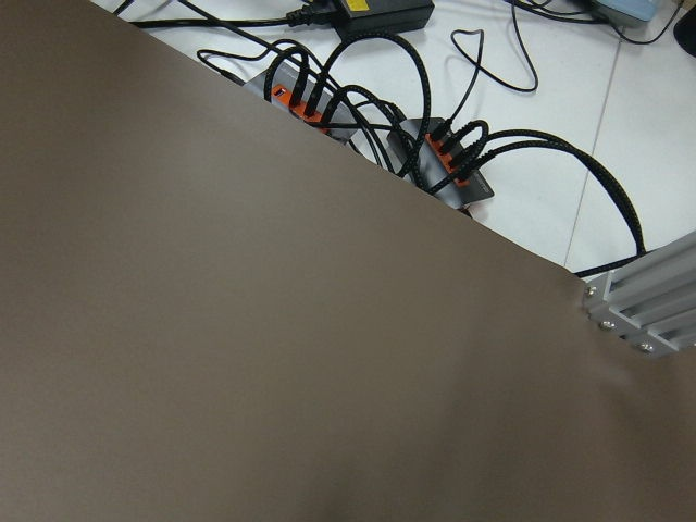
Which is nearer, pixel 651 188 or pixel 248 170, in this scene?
pixel 248 170

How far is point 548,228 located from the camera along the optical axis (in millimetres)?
495

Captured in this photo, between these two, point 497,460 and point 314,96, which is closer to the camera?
point 497,460

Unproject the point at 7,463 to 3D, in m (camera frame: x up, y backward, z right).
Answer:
(-0.093, -0.233, -0.158)

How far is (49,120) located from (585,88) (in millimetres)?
558

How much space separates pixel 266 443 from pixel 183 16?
392 mm

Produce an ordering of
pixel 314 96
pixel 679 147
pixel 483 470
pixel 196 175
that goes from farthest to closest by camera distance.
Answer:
pixel 679 147 → pixel 314 96 → pixel 196 175 → pixel 483 470

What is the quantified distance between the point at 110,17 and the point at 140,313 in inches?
8.58

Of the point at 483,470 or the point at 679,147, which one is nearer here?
the point at 483,470

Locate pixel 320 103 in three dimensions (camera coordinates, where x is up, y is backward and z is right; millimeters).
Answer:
(136, -431, -24)

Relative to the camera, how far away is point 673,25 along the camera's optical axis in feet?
2.34

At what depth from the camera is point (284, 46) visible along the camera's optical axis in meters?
0.48

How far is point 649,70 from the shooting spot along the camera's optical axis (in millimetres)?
654

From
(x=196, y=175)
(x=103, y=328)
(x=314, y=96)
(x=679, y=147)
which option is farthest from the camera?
(x=679, y=147)

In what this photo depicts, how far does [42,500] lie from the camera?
0.23m

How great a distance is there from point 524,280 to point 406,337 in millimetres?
107

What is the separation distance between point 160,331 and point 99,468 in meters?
0.07

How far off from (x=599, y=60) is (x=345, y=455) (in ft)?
1.94

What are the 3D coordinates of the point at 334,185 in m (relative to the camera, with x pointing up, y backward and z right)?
(0.054, -0.349, -0.010)

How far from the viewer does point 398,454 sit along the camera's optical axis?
0.29m

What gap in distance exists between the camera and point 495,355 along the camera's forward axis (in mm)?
333

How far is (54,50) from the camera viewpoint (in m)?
0.33

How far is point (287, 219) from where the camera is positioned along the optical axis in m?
0.33
